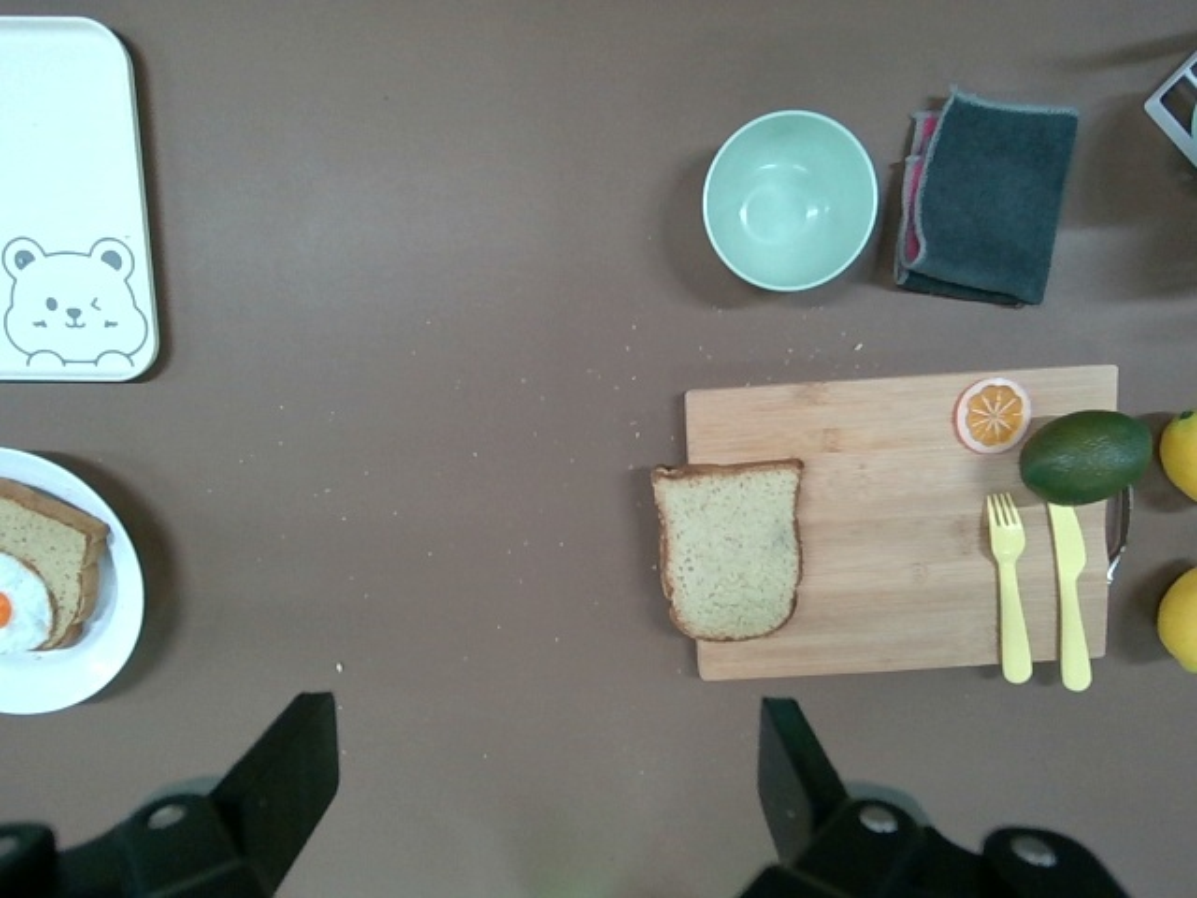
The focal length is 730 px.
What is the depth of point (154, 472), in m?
0.595
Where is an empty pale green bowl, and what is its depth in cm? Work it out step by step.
Pixel: (788, 201)
Edges: (790, 111), (790, 290)
Size in the image = 290 - 111 = 179 px
Actual size ≈ 12.0 cm
Depth = focal length · actual size / size in the image = 730 · 12.0 / 179 = 48.9 cm
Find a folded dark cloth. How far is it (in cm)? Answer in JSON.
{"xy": [990, 195], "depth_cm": 52.3}
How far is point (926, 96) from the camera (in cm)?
53.1
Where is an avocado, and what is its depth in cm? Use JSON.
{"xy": [1085, 455], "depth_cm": 49.8}
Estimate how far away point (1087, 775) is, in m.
0.611
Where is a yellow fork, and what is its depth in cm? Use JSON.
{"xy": [1010, 588], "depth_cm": 56.8}
